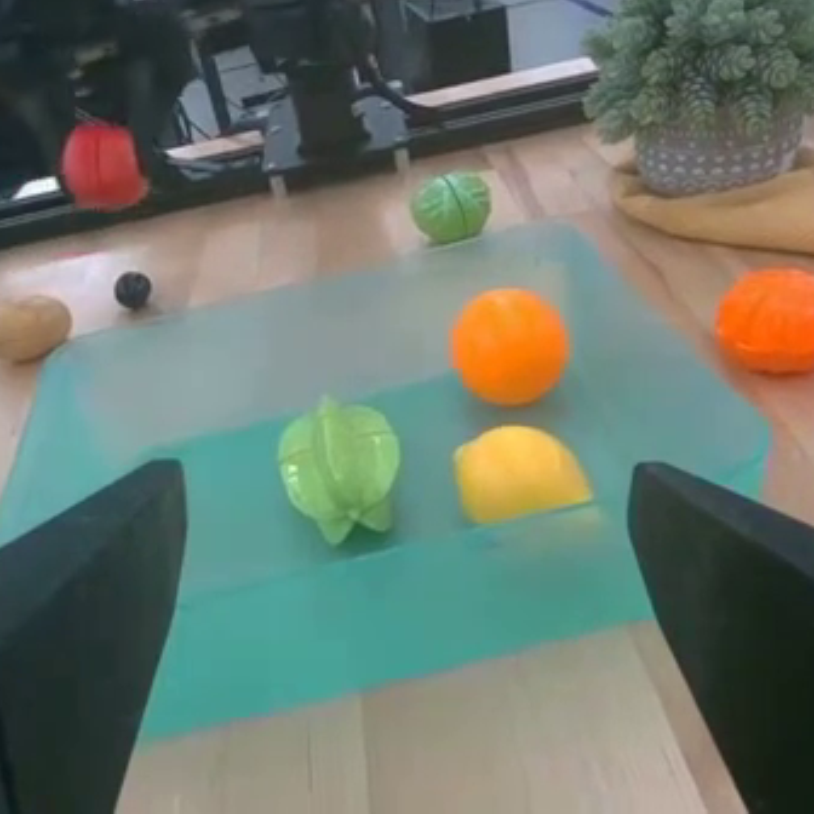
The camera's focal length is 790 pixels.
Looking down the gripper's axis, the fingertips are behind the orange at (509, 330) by 23.8 centimeters.
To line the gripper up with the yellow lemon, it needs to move 5.4 centimeters to the right.
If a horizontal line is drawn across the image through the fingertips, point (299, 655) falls below it.
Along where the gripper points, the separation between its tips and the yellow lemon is 16.1 centimeters.
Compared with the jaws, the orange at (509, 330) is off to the right.
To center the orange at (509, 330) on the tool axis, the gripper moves 6.2 centimeters to the right and 5.0 centimeters down.
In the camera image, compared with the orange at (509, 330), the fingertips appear lower.
